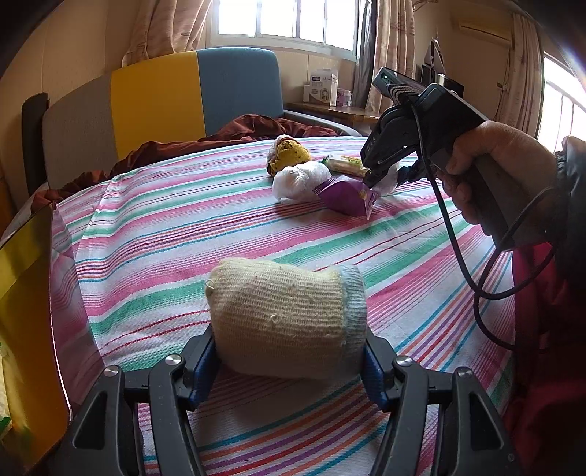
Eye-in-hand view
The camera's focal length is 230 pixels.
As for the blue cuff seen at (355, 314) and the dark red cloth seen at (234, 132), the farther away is the dark red cloth.
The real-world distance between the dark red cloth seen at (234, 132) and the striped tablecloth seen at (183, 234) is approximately 45 centimeters.
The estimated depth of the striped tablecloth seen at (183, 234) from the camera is 18 centimeters.
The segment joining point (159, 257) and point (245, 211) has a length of 10 centimeters.
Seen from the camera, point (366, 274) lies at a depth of 16 centimeters.
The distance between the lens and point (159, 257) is 16 centimeters.
